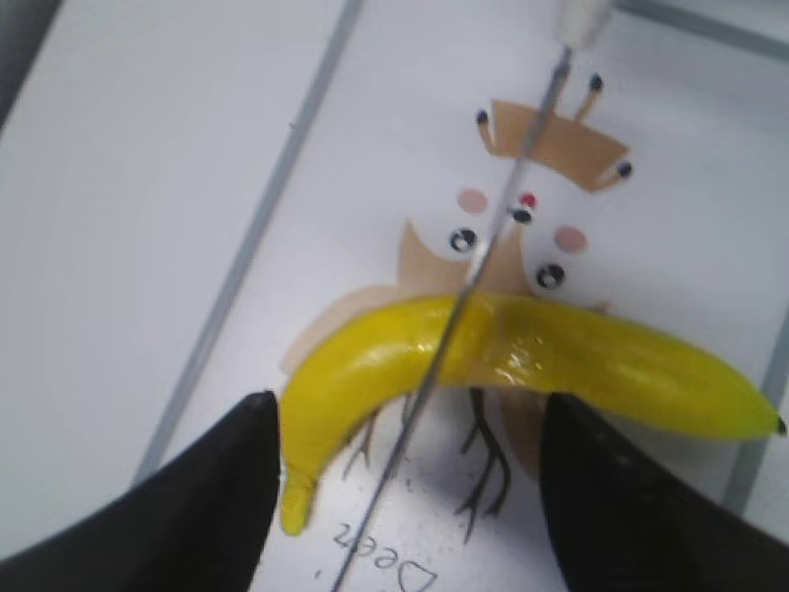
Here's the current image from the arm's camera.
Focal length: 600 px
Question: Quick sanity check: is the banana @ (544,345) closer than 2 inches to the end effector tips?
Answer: no

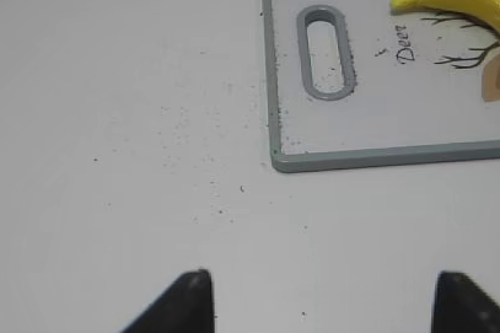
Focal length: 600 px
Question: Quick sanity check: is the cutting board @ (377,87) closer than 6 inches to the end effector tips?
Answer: no

